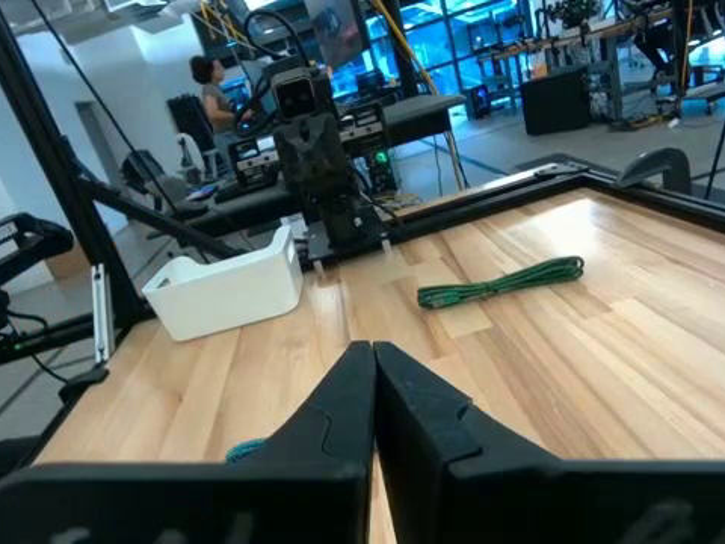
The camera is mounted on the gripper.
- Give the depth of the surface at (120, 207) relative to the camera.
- 26.8 in
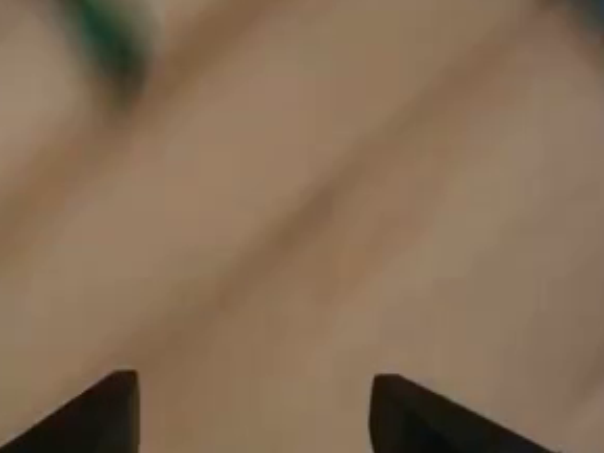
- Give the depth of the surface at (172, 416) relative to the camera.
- 10.4 in
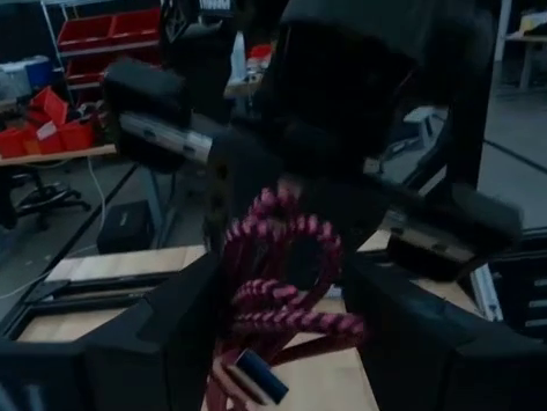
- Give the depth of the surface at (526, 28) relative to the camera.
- 179.1 in
